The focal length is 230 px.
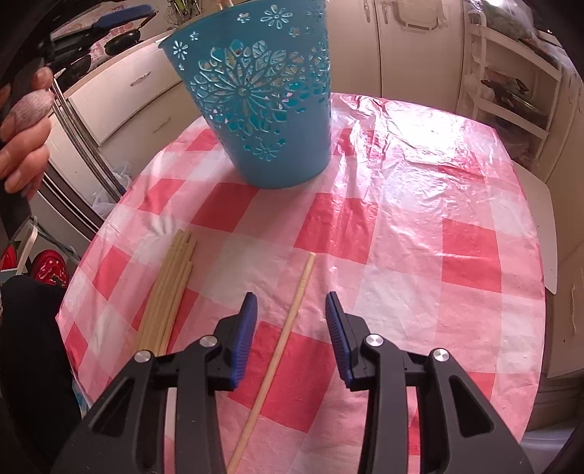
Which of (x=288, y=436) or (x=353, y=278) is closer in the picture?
(x=288, y=436)

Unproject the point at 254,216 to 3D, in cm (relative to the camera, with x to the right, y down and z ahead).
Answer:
(-3.2, -2.4, 18.9)

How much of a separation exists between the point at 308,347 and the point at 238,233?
106 mm

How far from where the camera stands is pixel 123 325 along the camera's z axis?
153 millimetres

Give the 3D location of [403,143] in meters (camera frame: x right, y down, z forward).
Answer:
(0.120, -0.108, 0.204)

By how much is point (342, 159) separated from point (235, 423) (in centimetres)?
23.6

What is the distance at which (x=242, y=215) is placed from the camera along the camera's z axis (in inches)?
7.59

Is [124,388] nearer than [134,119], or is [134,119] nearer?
[124,388]

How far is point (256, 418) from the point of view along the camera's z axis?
102 mm

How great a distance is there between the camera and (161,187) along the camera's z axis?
0.25 meters

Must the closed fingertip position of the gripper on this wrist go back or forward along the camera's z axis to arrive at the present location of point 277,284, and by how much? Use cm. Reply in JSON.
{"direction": "forward", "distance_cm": 2.2}

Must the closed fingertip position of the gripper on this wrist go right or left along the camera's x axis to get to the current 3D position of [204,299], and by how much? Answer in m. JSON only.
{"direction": "left", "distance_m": 0.066}

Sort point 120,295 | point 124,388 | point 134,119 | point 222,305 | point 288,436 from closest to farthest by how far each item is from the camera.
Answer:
1. point 124,388
2. point 288,436
3. point 222,305
4. point 120,295
5. point 134,119

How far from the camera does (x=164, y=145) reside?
1095mm

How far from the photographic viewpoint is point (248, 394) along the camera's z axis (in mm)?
112

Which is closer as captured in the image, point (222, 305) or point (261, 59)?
point (261, 59)

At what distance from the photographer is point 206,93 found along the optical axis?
120 mm

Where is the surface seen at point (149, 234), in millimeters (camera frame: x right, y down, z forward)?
(-154, -11, 209)

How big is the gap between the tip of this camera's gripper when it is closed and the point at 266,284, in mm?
31

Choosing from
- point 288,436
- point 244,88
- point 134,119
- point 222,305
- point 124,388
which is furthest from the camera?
point 134,119

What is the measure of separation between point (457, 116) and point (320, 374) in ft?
1.19

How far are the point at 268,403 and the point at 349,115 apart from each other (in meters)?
0.31

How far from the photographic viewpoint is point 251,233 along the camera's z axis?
0.18m

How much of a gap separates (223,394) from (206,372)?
0.240 ft

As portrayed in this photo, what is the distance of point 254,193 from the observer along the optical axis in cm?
20.5

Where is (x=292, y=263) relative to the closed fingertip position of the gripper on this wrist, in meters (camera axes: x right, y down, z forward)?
(-0.001, -0.023, 0.029)

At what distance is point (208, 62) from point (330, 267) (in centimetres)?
15.6
